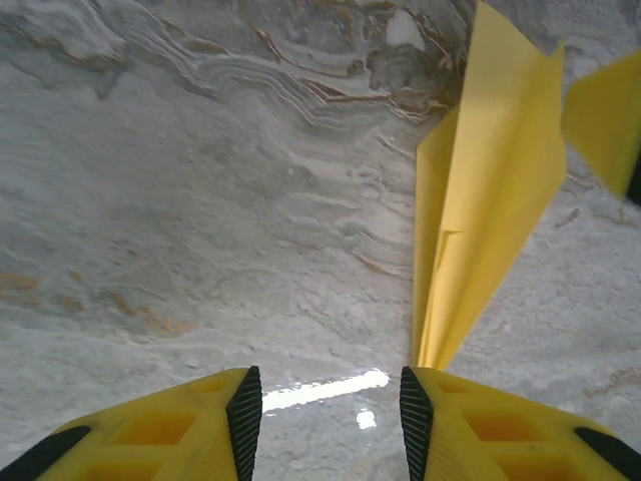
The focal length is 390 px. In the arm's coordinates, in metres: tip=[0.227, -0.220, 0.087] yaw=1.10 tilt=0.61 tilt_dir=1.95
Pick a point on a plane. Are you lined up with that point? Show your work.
Plane: pixel (491, 200)
Going straight down, the gripper lands at: (254, 326)
Error right in the image ~ 0.118 m
Error up in the image ~ 0.055 m
Image right, in the arm's axes = (cos(yaw), sin(yaw)) = (cos(1.10), sin(1.10)) = (0.454, 0.891)
Image up, in the arm's axes = (-sin(yaw), cos(yaw)) = (-0.891, 0.454)
Move = error right * image right + error up * image up = 0.118 * (0.454, 0.891) + 0.055 * (-0.891, 0.454) = (0.005, 0.130) m
Target = tip + move = (0.227, -0.220) + (0.005, 0.130) = (0.232, -0.090) m
Length of the move = sqrt(0.005**2 + 0.130**2) = 0.130 m
Lined up (within 0.02 m)? 0.130 >= 0.02, so no
